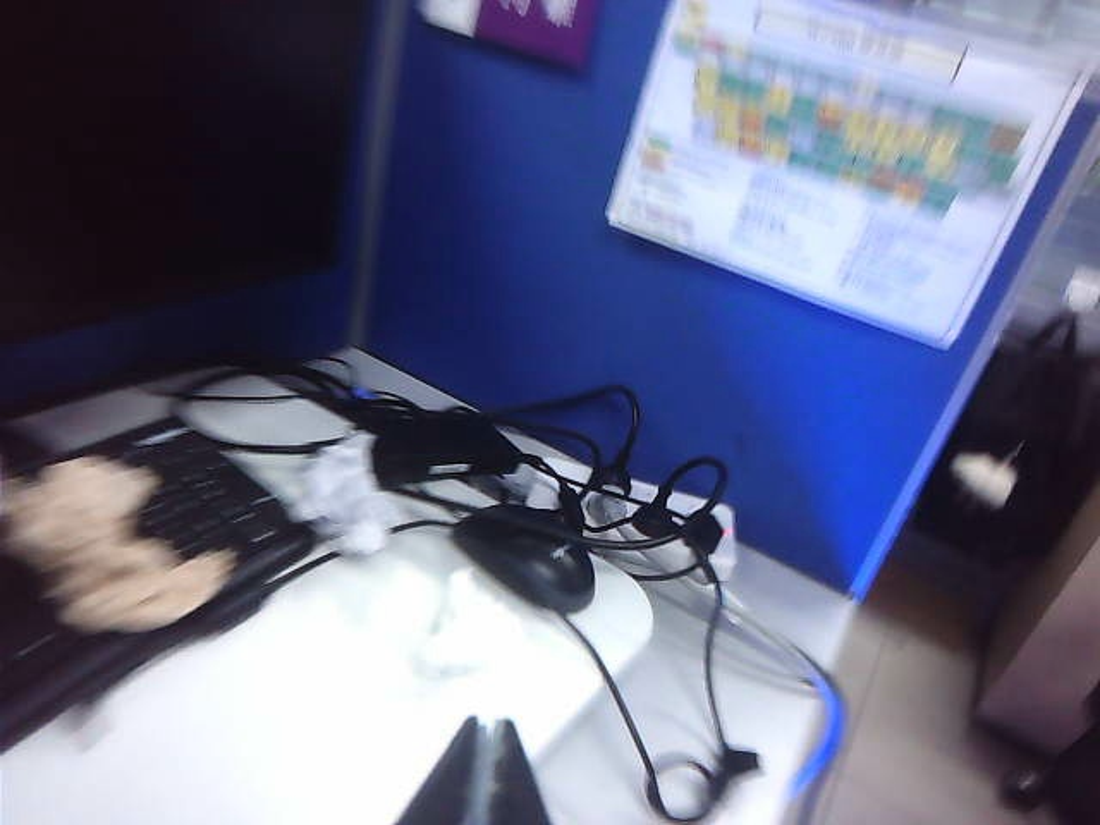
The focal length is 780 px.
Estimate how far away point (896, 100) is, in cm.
55.6
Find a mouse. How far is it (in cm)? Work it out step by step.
Pixel: (547, 571)
Edge pixels: (478, 510), (592, 596)
Apparent size = √((592 - 478)² + (596 - 510)²) = 143 px
Actual size ≈ 10.0 cm
Distance from the camera = focal length · actual size / apparent size = 780 · 10.0 / 143 = 54.5 cm
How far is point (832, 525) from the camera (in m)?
0.689
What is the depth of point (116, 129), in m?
0.410
